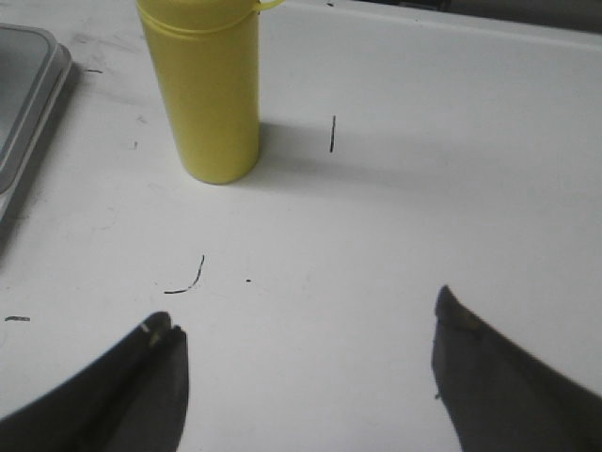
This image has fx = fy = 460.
1. After a 0.5 metres push forward along its pointing axis, is the end effector still shy of the scale at (34, 61)? (yes/no)
No.
2. Distance, please: fingertips to the bottle at (201, 41). Use m.
0.18
3. What vertical jog, in the gripper's own frame, puts the fingertips in line with the scale at (34, 61)? Use m. Count up as positive.
0.06
